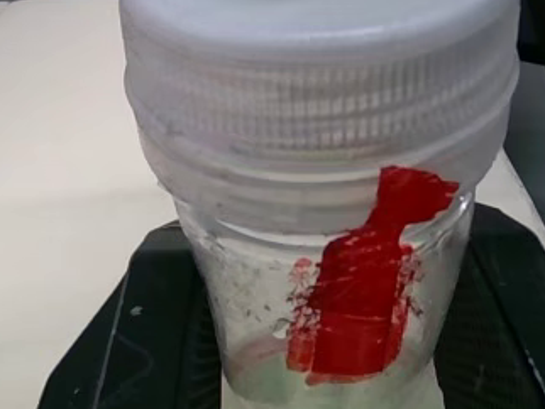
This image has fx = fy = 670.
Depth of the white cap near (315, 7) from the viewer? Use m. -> Approximately 0.054 metres.
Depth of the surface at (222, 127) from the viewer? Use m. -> Approximately 0.056 metres.
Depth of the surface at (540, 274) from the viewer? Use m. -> Approximately 0.069 metres.
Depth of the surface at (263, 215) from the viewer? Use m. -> Approximately 0.060 metres.
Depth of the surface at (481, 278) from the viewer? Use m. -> Approximately 0.069 metres.
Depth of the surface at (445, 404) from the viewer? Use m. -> Approximately 0.079 metres.
